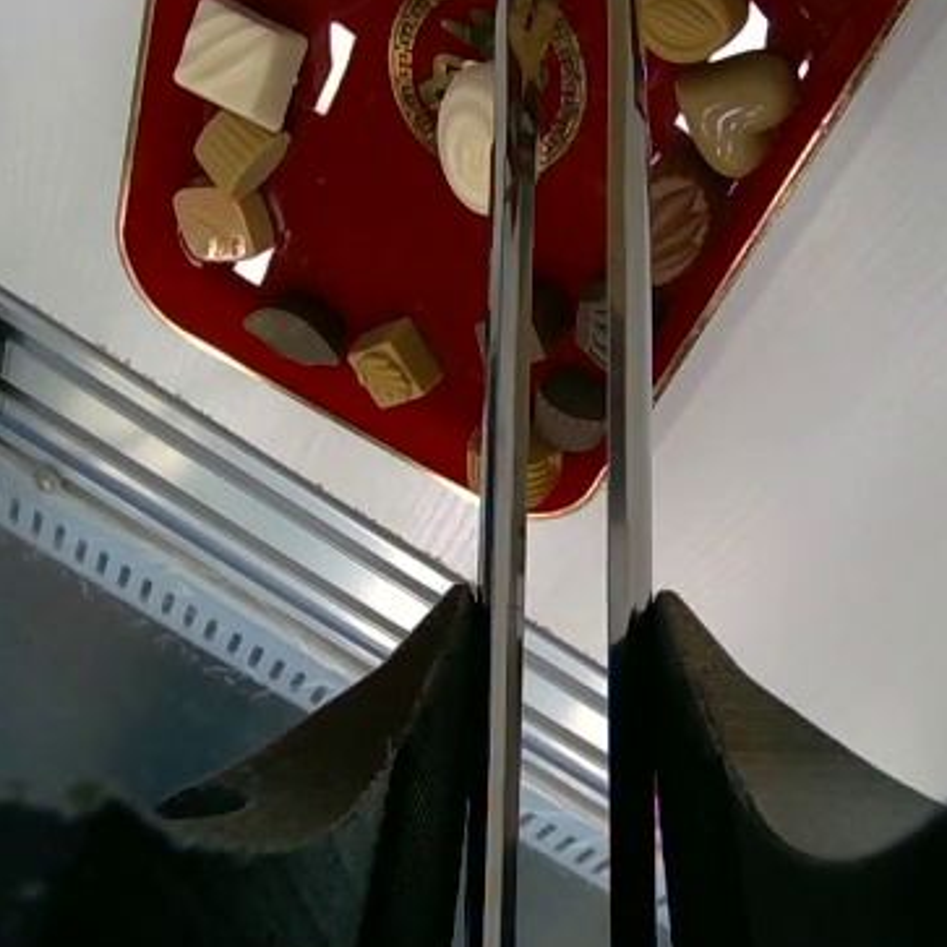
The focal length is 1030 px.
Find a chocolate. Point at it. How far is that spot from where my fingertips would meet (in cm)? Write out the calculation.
Where the fingertips would meet: at (563, 600), depth ≈ 14.9 cm
Chocolate: at (570, 410), depth ≈ 29.8 cm
Forward = object depth - fingertip depth = 29.8 - 14.9 = 14.9 cm
Right of the fingertips ≈ -0.1 cm
Down from the fingertips ≈ -3.7 cm
Straight-line distance = √(forward² + right² + down²) = √(14.9² + (-0.1)² + (-3.7)²) = 15.4 cm
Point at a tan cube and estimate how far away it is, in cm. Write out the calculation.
Pixel: (390, 358)
Opposite edges: (376, 328), (413, 401)
Size in the image = √((413 - 376)² + (401 - 328)²) = 82 px
Real size ≈ 2.5 cm
Distance = focal length × real size / size in the image = 1030 × 2.5 / 82 = 31.4 cm
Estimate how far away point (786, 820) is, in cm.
6.6
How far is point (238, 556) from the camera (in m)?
0.415
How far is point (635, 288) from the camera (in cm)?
14.5
